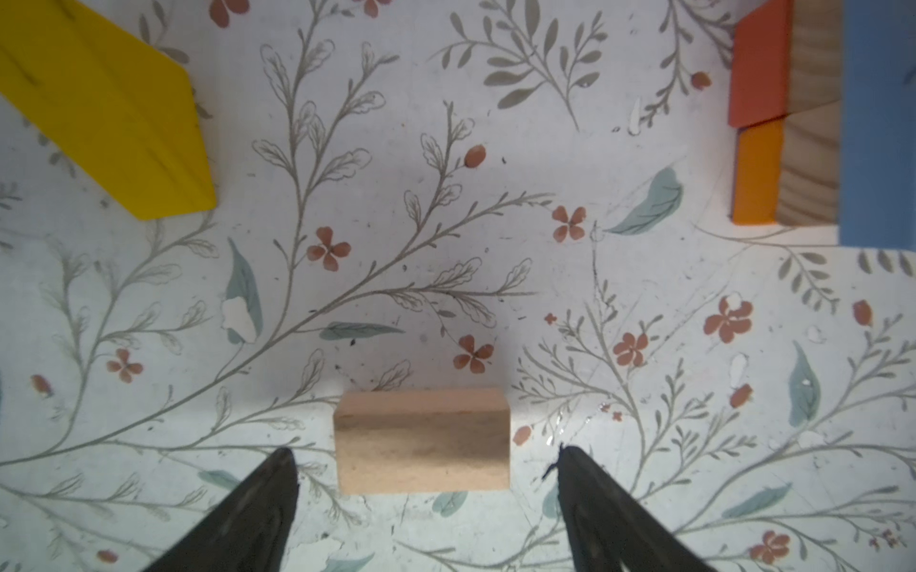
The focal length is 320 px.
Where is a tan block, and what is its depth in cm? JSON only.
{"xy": [422, 441], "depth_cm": 10.6}
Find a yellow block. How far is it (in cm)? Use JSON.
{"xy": [104, 108], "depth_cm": 8.1}
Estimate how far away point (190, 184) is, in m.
0.10
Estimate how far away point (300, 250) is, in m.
0.11
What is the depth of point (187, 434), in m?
0.12
